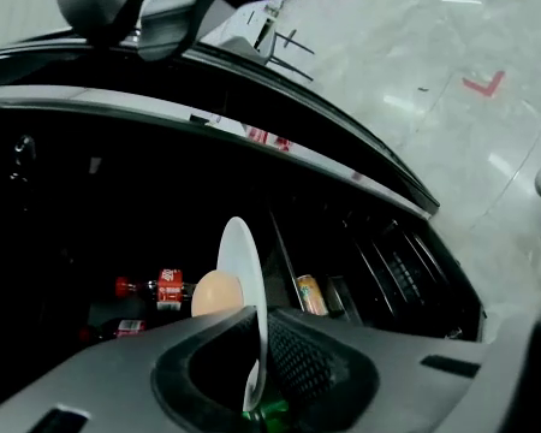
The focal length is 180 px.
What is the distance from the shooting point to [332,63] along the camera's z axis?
116.2cm

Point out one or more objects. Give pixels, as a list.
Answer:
- plate (241, 271)
- egg (215, 294)

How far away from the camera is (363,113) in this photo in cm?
94.7

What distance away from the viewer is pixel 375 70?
2.751 feet

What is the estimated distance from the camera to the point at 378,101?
2.806 ft
